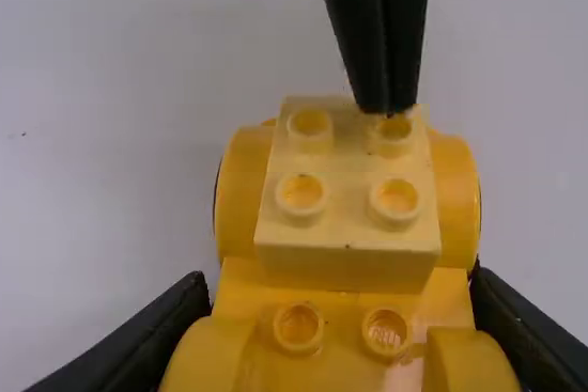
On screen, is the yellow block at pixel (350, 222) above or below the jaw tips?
above
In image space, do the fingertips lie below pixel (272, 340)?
no
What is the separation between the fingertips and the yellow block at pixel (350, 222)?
3.1 centimetres
